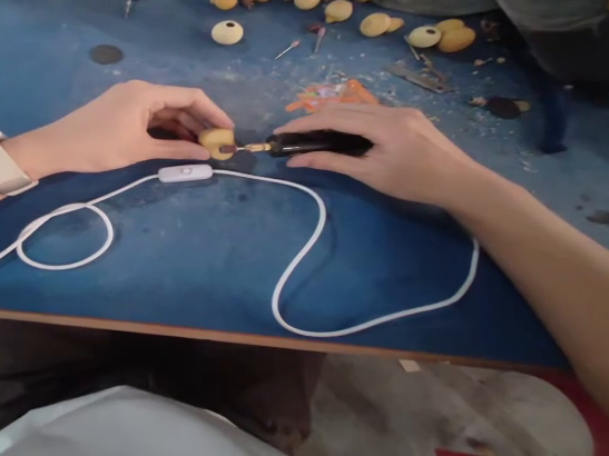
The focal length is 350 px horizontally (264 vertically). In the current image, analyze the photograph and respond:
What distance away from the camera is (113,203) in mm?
244

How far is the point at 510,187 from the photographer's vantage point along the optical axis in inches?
11.97

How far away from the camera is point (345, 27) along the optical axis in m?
0.38

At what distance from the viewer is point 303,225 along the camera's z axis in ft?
1.01

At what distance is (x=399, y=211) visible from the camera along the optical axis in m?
0.35

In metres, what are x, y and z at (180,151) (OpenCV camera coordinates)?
(-0.087, -0.074, 0.244)

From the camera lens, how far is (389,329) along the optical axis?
12.70 inches

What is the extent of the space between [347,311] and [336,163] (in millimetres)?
146

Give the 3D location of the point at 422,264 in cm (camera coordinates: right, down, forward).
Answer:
(8.3, 3.4, 34.7)

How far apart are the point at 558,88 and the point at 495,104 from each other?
0.07 meters

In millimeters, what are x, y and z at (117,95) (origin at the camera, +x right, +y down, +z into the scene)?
(-116, -115, 191)

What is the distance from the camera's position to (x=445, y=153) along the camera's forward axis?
28.3cm

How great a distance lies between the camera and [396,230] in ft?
1.13

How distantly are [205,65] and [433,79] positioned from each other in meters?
0.24

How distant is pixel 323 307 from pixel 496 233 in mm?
135

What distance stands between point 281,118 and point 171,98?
5.19 inches

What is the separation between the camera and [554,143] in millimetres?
426
